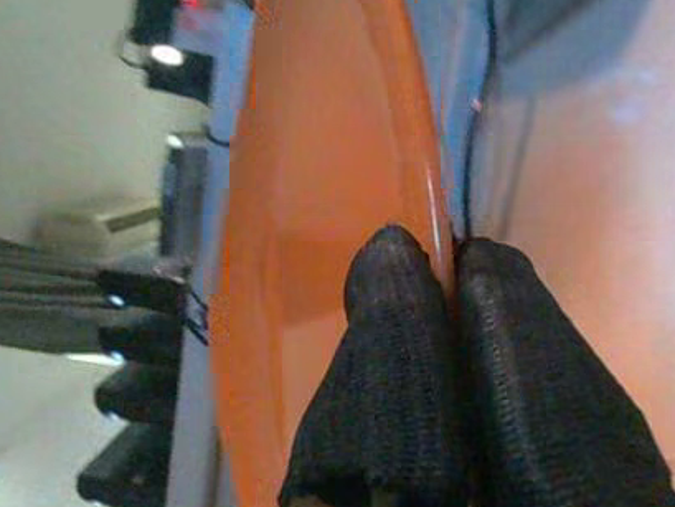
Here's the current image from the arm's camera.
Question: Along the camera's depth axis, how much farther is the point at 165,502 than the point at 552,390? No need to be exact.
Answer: Roughly 27 in.

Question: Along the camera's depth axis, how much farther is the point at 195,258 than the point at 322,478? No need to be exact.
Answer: Roughly 21 in.

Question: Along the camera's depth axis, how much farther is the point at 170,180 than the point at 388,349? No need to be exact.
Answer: Roughly 20 in.

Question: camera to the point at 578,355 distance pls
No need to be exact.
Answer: The camera is 3 in from the point at 578,355.

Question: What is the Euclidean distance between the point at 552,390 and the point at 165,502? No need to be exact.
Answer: My estimate is 29 in.

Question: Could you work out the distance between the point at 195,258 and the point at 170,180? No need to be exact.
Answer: It's about 3 in.

